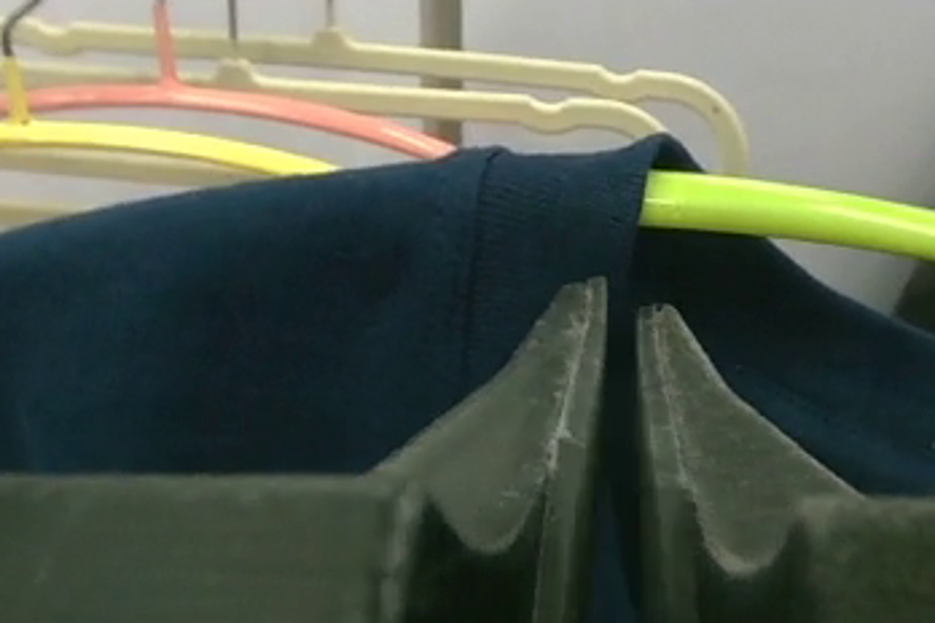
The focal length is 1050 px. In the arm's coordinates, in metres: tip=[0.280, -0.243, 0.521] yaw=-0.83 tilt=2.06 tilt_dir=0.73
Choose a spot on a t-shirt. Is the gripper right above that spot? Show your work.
T-shirt: at (280, 326)
Spot straight below the gripper: (618, 319)
Error right in the picture ≈ -0.050 m
Error up in the picture ≈ 0.003 m
Picture right, in the arm's axes = (cos(yaw), sin(yaw)) = (cos(-0.83), sin(-0.83)) = (0.675, -0.738)
Picture up, in the arm's axes = (-sin(yaw), cos(yaw)) = (0.738, 0.675)
Move = error right · picture right + error up · picture up = -0.050 · (0.675, -0.738) + 0.003 · (0.738, 0.675) = (-0.032, 0.039) m
New position = tip + move = (0.280, -0.243) + (-0.032, 0.039) = (0.248, -0.204) m
Length of the move = √((-0.032)² + 0.039²) = 0.050 m
Lined up (within 0.02 m)? 0.050 ≥ 0.02, so no
